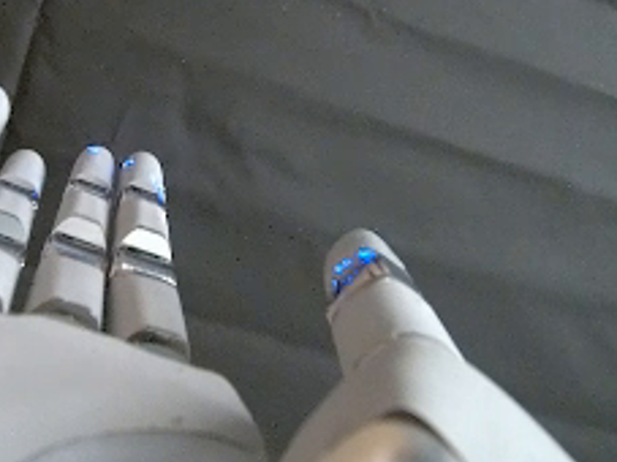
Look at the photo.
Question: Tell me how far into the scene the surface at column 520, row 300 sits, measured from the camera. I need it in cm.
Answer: About 64.8cm.

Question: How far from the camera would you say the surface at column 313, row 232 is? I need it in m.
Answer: About 0.567m.

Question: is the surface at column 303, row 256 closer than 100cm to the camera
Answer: Yes.

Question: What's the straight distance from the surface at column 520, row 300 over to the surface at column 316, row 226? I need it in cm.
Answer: About 21.1cm.

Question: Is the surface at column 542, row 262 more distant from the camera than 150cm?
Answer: No.

